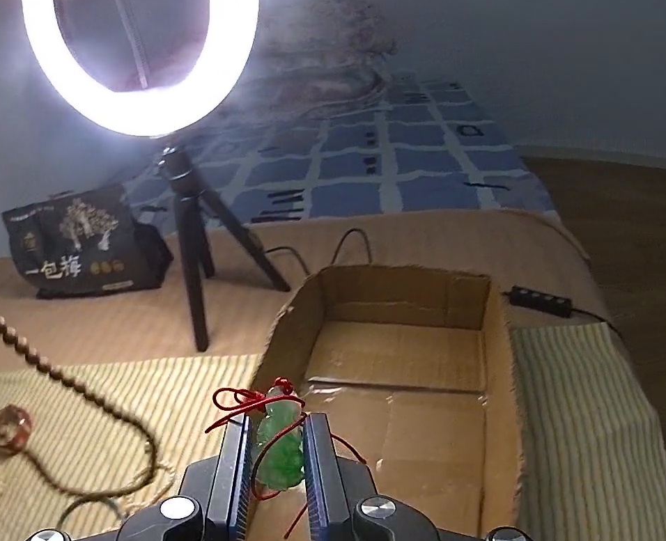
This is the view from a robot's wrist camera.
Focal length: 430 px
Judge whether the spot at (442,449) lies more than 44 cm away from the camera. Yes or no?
no
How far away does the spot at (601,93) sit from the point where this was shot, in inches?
53.4
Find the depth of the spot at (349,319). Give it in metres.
0.412
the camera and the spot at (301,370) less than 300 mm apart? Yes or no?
no
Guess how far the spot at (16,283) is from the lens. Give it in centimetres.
59.1
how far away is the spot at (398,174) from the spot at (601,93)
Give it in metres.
1.271
